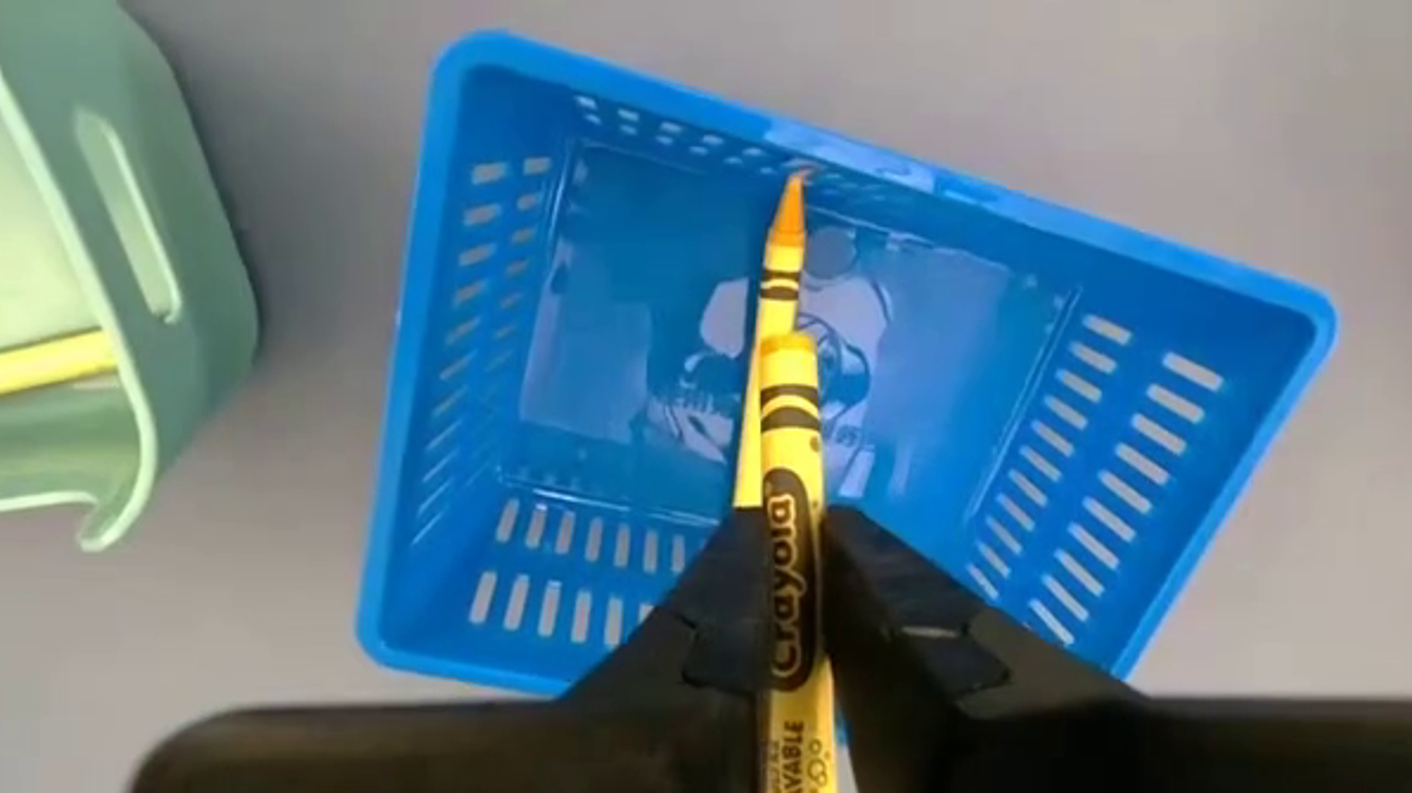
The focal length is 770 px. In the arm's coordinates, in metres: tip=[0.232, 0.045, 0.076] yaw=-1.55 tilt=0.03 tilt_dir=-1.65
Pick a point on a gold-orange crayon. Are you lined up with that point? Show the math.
Gold-orange crayon: at (775, 484)
Where the gripper would land: (760, 382)
Offset right in the image ≈ -0.004 m
Offset up in the image ≈ 0.012 m (measured parallel to the ground, though from here the point appears below the landing spot)
Image right, in the arm's axes = (cos(yaw), sin(yaw)) = (cos(-1.55), sin(-1.55)) = (0.021, -1.000)
Image up, in the arm's axes = (-sin(yaw), cos(yaw)) = (1.000, 0.021)
Move = offset right × image right + offset up × image up = -0.004 × (0.021, -1.000) + 0.012 × (1.000, 0.021) = (0.012, 0.004) m
Target = tip + move = (0.232, 0.045) + (0.012, 0.004) = (0.244, 0.049) m
Distance to move = √(0.012² + 0.004²) = 0.013 m
Lined up (within 0.02 m)? 0.013 < 0.02, so yes
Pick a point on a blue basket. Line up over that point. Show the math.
Blue basket: at (1150, 403)
Where the gripper would land: (760, 382)
Offset right in the image ≈ 0.079 m
Offset up in the image ≈ 0.003 m
Image right, in the arm's axes = (cos(yaw), sin(yaw)) = (cos(-1.55), sin(-1.55)) = (0.021, -1.000)
Image up, in the arm's axes = (-sin(yaw), cos(yaw)) = (1.000, 0.021)
Move = offset right × image right + offset up × image up = 0.079 × (0.021, -1.000) + 0.003 × (1.000, 0.021) = (0.005, -0.079) m
Target = tip + move = (0.232, 0.045) + (0.005, -0.079) = (0.237, -0.034) m
Distance to move = √(0.005² + (-0.079)²) = 0.079 m
Already lined up (within 0.02 m)? 0.079 ≥ 0.02, so no
